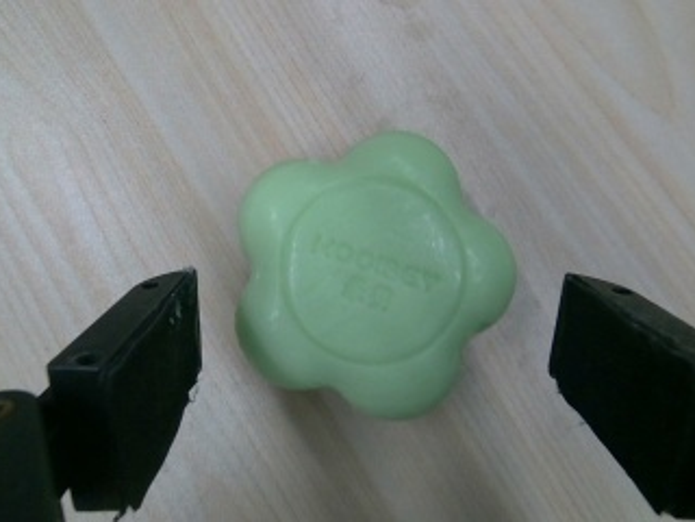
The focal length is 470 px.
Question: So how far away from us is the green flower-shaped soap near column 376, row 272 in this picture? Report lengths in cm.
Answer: 10.0cm

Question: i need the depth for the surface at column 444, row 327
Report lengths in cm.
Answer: 10.1cm

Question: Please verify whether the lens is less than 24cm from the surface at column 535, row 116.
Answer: Yep

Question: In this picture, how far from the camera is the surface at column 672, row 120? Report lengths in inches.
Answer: 5.6in

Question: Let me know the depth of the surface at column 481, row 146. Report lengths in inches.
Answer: 5.5in

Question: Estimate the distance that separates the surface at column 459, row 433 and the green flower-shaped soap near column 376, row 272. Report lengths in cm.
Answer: 6.3cm

